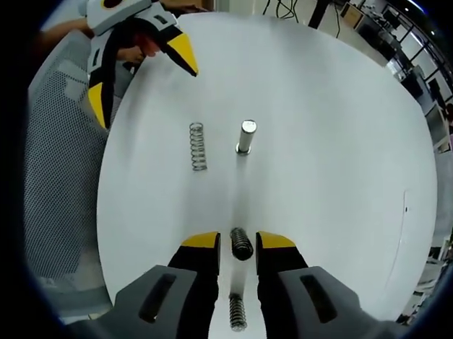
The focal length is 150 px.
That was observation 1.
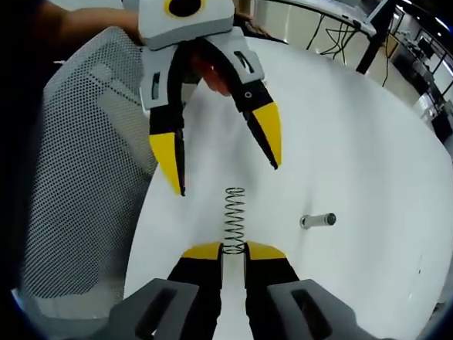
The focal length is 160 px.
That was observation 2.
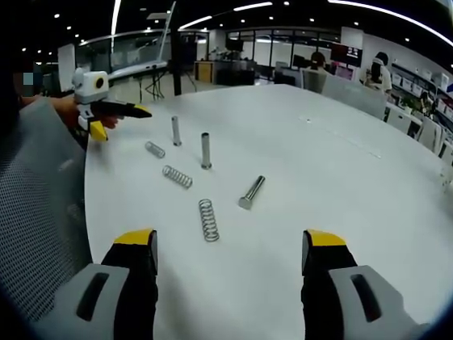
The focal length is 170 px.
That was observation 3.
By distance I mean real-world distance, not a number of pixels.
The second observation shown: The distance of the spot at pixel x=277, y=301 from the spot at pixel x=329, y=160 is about 21 centimeters.
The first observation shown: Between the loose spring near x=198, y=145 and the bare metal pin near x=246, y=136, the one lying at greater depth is the loose spring.
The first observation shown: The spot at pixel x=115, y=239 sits 15 centimeters from the camera.
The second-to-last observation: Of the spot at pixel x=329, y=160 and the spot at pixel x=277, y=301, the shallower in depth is the spot at pixel x=277, y=301.
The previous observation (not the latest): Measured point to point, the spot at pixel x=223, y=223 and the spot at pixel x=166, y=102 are 14 centimeters apart.
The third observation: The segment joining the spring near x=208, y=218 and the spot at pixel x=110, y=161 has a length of 24 centimeters.
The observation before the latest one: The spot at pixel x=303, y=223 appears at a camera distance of 17 centimeters.
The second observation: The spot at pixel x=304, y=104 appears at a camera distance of 23 centimeters.
